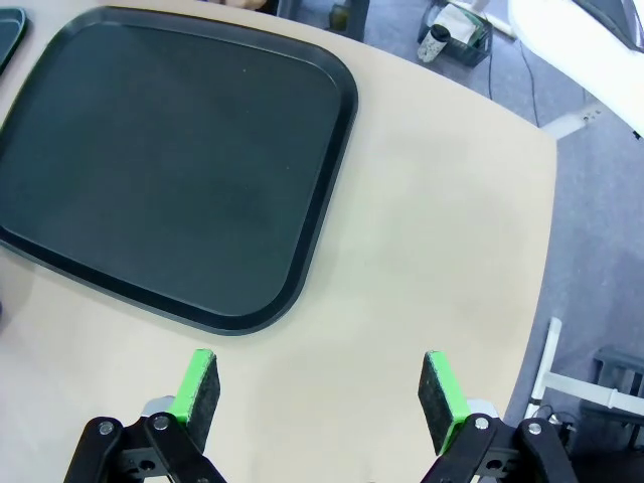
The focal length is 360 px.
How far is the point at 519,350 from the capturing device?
1.059 feet

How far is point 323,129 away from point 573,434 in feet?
5.37

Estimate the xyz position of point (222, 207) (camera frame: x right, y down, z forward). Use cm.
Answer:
(-8.2, -3.5, 28.9)

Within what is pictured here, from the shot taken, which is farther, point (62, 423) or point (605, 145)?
point (605, 145)

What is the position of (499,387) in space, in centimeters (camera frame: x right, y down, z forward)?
(17.7, 13.8, 31.7)

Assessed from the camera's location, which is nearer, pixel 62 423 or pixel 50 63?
pixel 62 423

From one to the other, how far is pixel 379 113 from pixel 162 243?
0.23 metres

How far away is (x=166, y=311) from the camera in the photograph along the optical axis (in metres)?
0.27

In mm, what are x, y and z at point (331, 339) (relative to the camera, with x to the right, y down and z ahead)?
(7, 74, 297)

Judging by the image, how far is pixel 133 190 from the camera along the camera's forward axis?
27.9 cm

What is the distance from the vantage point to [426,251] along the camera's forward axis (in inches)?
12.43

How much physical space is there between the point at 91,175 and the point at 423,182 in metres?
0.30

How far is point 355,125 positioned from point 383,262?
0.12 m

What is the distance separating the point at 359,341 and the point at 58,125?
350 mm

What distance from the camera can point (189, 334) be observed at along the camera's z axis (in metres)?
0.28

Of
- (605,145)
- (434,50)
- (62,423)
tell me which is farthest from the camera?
(605,145)

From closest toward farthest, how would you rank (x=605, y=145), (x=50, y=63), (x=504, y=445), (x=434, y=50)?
(x=504, y=445)
(x=50, y=63)
(x=434, y=50)
(x=605, y=145)

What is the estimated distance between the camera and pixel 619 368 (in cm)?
124.6

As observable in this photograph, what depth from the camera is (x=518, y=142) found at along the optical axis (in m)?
0.34

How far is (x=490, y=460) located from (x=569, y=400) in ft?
5.35

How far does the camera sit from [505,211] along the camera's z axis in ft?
1.09

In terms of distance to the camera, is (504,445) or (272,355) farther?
(272,355)

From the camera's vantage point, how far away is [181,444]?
0.249ft
